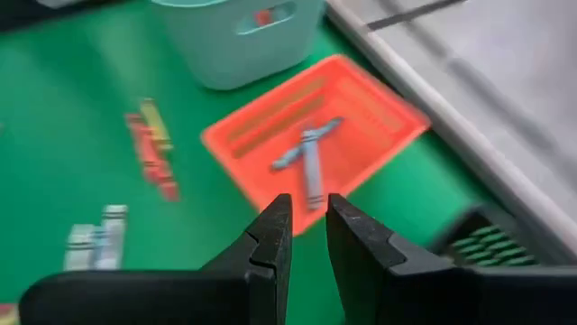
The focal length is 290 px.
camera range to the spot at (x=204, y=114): 32.4 cm
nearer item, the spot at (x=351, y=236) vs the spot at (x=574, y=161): The spot at (x=351, y=236)
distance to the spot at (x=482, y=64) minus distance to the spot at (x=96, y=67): 119.1 cm
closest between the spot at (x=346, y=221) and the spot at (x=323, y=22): The spot at (x=346, y=221)
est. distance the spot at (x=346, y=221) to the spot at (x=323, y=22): 38.0 cm
